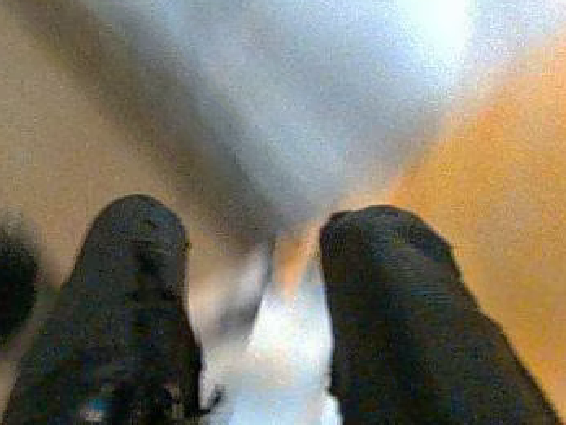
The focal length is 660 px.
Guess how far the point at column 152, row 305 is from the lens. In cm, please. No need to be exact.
~7 centimetres
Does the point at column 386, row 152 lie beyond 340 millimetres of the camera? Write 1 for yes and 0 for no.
0
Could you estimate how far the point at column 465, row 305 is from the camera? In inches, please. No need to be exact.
~3 inches
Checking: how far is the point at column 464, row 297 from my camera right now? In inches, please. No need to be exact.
~3 inches
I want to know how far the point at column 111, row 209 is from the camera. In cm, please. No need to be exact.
~9 centimetres
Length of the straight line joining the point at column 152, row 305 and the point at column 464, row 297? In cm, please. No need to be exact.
~3 centimetres
